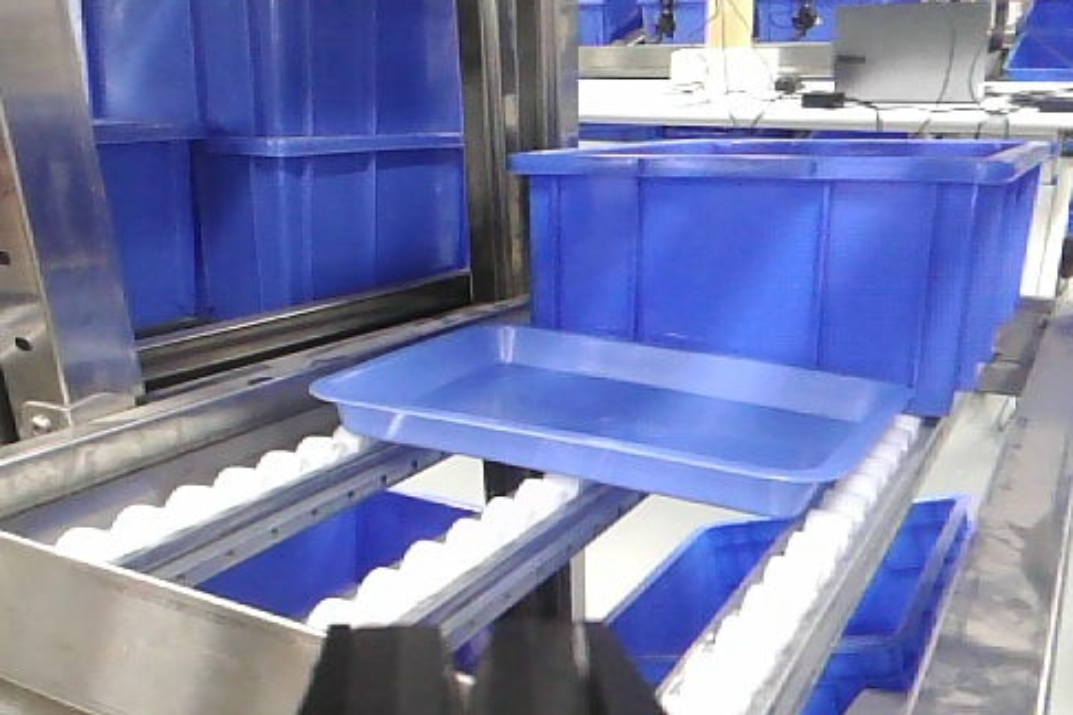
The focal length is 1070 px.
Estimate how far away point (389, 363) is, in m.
0.749
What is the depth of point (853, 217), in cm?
71.5
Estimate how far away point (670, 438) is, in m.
0.657
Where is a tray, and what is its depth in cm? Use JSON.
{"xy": [625, 415], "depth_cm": 70.1}
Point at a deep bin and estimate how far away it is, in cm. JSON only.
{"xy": [769, 257], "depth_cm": 75.4}
